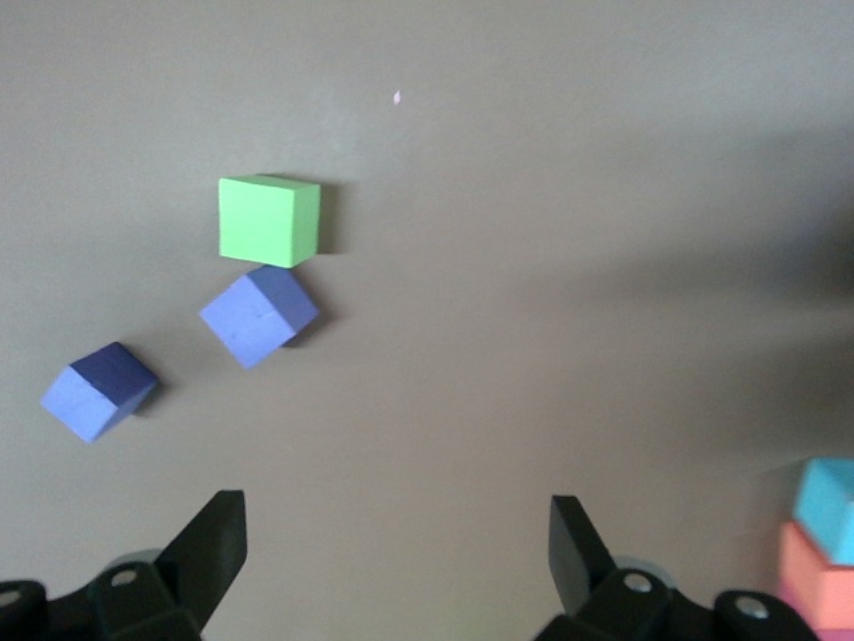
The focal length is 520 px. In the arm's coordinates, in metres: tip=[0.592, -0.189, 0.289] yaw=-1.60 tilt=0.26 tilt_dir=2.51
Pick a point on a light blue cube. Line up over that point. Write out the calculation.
Light blue cube: pixel (825, 497)
Going straight down, the gripper lands at: (469, 296)
Error right in the picture ≈ 0.300 m
Error up in the picture ≈ -0.162 m
Picture right, in the arm's axes = (cos(yaw), sin(yaw)) = (cos(-1.60), sin(-1.60)) = (-0.029, -1.000)
Picture up, in the arm's axes = (-sin(yaw), cos(yaw)) = (1.000, -0.029)
Move = error right × picture right + error up × picture up = 0.300 × (-0.029, -1.000) + (-0.162) × (1.000, -0.029) = (-0.171, -0.295) m
Goal = tip + move = (0.592, -0.189) + (-0.171, -0.295) = (0.421, -0.484) m
Distance to move = √((-0.171)² + (-0.295)²) = 0.341 m
Lined up before moving (within 0.02 m)? 0.341 ≥ 0.02, so no
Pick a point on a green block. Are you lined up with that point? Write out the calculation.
Green block: pixel (268, 212)
Going straight down, the gripper lands at: (469, 296)
Error right in the picture ≈ -0.146 m
Error up in the picture ≈ 0.077 m
Picture right, in the arm's axes = (cos(yaw), sin(yaw)) = (cos(-1.60), sin(-1.60)) = (-0.029, -1.000)
Picture up, in the arm's axes = (-sin(yaw), cos(yaw)) = (1.000, -0.029)
Move = error right × picture right + error up × picture up = -0.146 × (-0.029, -1.000) + 0.077 × (1.000, -0.029) = (0.081, 0.144) m
Goal = tip + move = (0.592, -0.189) + (0.081, 0.144) = (0.673, -0.045) m
Distance to move = √(0.081² + 0.144²) = 0.165 m
Lined up (within 0.02 m)? 0.165 ≥ 0.02, so no
